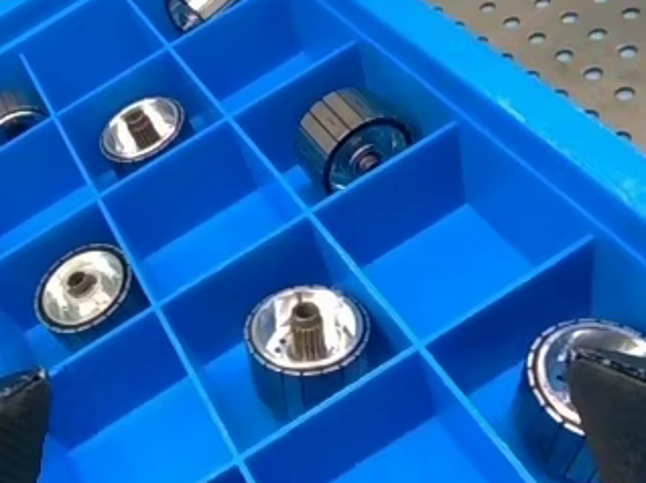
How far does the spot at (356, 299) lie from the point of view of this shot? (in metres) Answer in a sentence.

Relative to the camera, the spot at (356, 299) sits at a depth of 0.225 metres.

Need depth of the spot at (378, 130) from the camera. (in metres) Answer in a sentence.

The spot at (378, 130) lies at roughly 0.253 metres from the camera.

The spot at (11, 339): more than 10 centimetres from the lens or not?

Yes.

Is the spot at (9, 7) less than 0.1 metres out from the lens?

No.

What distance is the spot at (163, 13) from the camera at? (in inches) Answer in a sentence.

In camera coordinates, the spot at (163, 13) has a depth of 13.1 inches.

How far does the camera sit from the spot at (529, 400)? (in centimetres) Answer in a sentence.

The camera sees the spot at (529, 400) at a depth of 19.6 centimetres.

